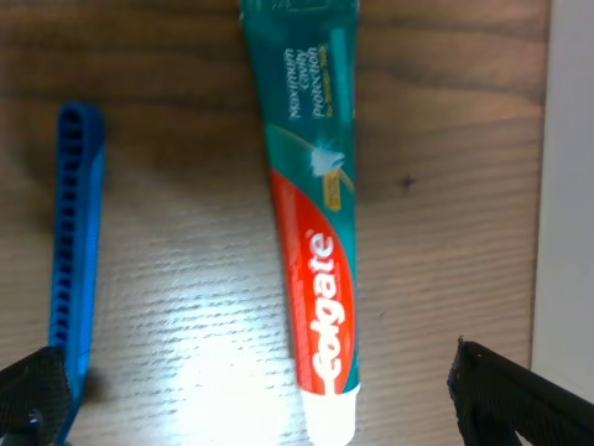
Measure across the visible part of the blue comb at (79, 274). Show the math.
Actual span ≈ 1.2 cm
Edge pixels: (54, 273), (96, 275)
Span in pixels = sqrt((96 - 54)^2 + (275 - 273)^2) = 42 px
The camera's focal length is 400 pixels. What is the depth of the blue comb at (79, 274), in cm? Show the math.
Depth = focal length * actual span / span in pixels = 400 * 1.2 / 42 = 11.4 cm
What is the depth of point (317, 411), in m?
0.13
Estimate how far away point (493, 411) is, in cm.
7.4
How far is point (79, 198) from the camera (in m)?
0.11
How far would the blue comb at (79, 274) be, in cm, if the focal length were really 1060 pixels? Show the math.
Depth = focal length * actual span / span in pixels = 1060 * 1.2 / 42 = 30.3 cm
